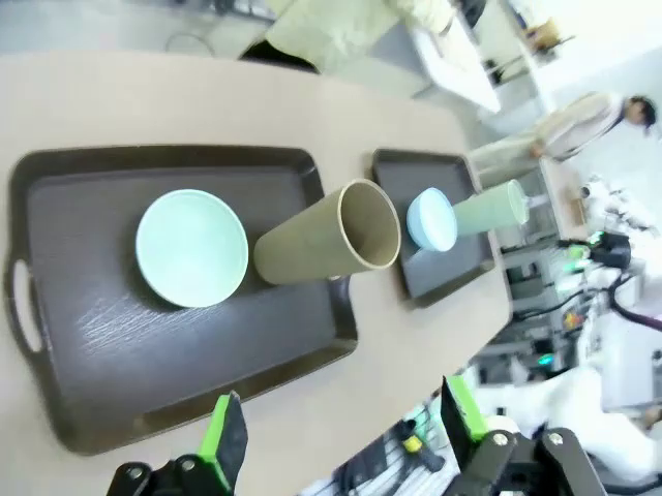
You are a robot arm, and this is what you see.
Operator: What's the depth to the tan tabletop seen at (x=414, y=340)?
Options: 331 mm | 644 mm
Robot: 644 mm
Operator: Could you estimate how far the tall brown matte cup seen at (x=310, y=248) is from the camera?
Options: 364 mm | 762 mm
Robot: 364 mm
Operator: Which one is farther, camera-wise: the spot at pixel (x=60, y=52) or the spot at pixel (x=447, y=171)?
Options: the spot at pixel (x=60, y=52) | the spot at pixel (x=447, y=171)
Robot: the spot at pixel (x=447, y=171)
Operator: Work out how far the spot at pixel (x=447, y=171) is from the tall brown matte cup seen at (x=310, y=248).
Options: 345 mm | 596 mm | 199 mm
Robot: 596 mm
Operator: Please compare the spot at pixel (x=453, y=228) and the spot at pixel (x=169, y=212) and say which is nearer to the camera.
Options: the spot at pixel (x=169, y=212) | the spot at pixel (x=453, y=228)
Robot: the spot at pixel (x=169, y=212)
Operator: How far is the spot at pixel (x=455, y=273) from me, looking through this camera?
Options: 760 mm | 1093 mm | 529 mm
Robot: 760 mm
